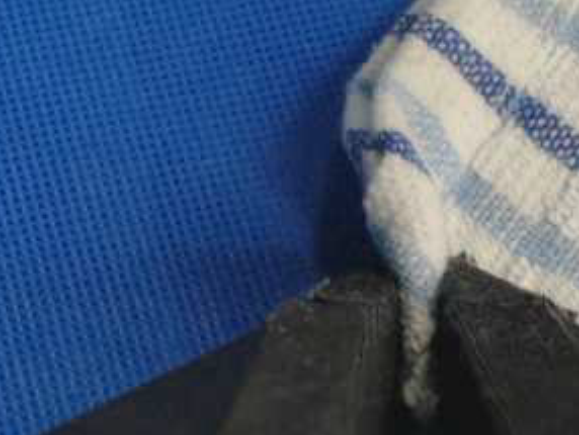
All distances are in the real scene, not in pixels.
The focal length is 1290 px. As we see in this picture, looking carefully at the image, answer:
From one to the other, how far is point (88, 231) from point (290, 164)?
0.027 m

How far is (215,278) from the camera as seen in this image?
6.29 inches

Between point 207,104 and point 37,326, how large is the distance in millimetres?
36

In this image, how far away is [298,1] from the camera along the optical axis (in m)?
0.174

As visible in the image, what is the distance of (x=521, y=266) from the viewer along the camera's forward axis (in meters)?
0.165

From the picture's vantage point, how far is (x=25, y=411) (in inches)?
6.24

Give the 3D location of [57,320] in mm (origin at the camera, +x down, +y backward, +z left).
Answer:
(13, -158, 28)

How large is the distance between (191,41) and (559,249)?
5.6 centimetres

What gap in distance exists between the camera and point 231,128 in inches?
6.56

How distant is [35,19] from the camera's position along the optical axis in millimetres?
174

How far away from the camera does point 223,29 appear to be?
173 mm

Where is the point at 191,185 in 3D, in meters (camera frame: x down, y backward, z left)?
(-0.004, -0.164, 0.012)

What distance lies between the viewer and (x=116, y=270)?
0.160 meters

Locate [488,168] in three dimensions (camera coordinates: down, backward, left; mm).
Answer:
(-6, -170, -26)

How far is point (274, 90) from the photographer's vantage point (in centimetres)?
16.9
